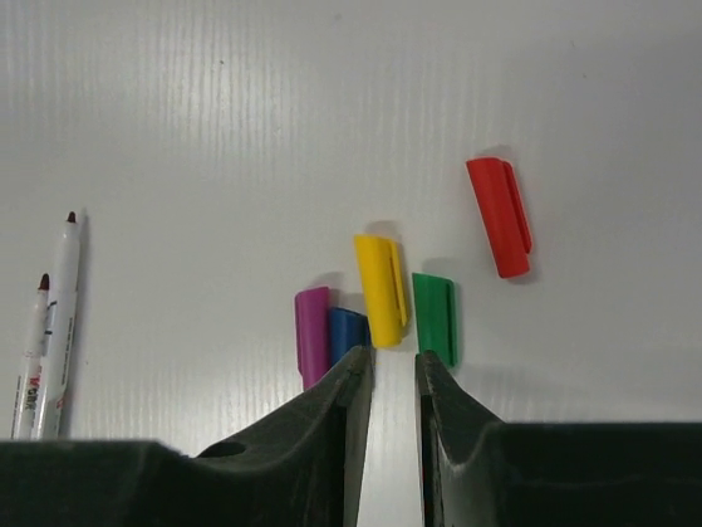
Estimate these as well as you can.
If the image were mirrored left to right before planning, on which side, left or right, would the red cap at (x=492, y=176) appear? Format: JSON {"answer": "left"}
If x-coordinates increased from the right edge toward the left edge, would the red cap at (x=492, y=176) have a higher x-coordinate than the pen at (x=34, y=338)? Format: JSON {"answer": "no"}
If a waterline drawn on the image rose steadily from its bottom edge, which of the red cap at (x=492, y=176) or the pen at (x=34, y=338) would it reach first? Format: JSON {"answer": "the pen"}
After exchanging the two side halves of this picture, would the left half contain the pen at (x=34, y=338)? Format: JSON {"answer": "no"}
